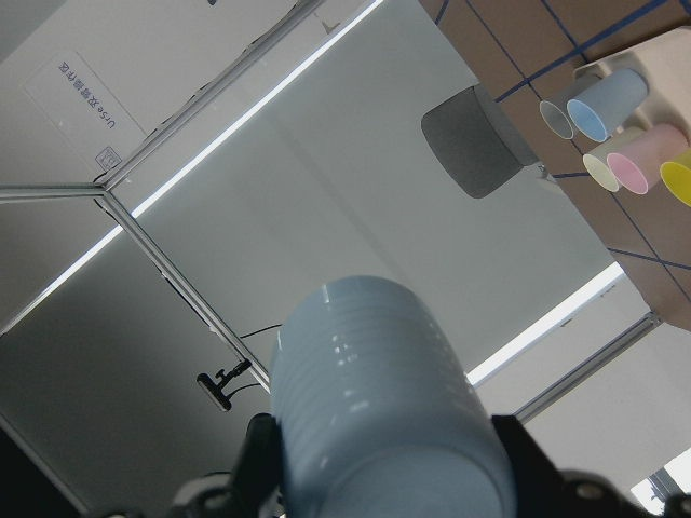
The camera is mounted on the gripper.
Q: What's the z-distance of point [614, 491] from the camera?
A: Approx. 0.11m
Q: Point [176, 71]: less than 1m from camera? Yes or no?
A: No
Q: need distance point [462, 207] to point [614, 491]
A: Approx. 2.34m
